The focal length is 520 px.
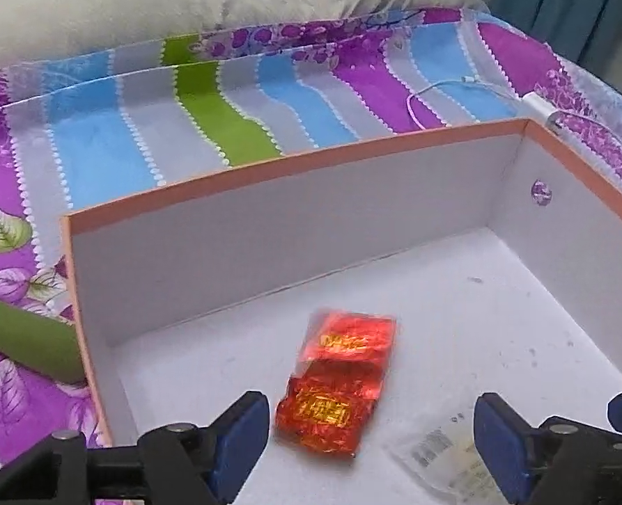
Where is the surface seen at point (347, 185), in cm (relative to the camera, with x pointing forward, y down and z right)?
(33.6, -4.3, 2.3)

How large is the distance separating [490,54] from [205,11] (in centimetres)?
37.9

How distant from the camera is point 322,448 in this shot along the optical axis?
0.939ft

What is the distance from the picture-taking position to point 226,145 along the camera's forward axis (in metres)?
0.48

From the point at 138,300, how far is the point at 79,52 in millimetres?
342

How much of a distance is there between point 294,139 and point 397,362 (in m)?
0.25

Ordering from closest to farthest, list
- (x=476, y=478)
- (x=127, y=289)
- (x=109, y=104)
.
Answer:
1. (x=476, y=478)
2. (x=127, y=289)
3. (x=109, y=104)

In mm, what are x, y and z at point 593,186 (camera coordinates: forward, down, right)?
(332, -50, 199)

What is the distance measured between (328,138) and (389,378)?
10.35 inches

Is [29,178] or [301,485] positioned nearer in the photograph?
[301,485]

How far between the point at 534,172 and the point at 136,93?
395 millimetres

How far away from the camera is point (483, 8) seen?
2.784 feet

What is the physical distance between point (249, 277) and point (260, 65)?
313 millimetres

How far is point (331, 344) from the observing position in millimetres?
333

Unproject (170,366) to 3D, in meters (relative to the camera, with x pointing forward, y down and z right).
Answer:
(0.330, 0.073, -0.093)

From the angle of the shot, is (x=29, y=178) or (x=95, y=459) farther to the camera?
(x=29, y=178)

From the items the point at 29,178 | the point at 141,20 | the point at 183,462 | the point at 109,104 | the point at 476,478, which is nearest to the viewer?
the point at 183,462

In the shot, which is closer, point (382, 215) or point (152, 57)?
point (382, 215)

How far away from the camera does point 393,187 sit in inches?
14.02

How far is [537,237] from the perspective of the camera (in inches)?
15.64

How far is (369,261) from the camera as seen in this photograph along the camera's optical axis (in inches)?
15.91

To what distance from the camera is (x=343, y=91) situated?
22.77 inches

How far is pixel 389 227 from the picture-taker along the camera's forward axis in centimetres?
38.5
